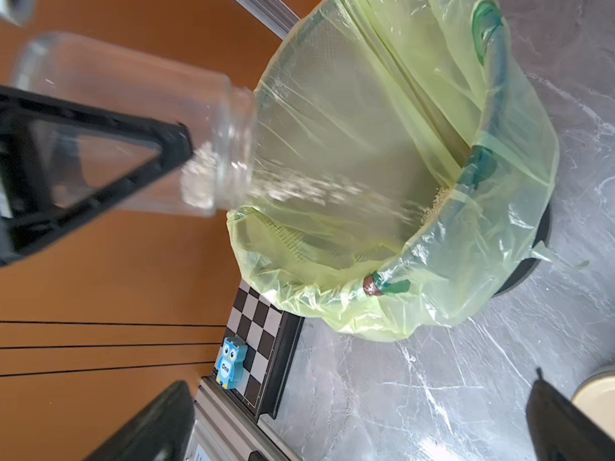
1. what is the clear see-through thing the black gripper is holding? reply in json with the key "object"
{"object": "jar"}
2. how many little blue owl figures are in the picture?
just one
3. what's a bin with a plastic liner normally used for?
holding trash
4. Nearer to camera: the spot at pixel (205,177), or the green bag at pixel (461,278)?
The green bag
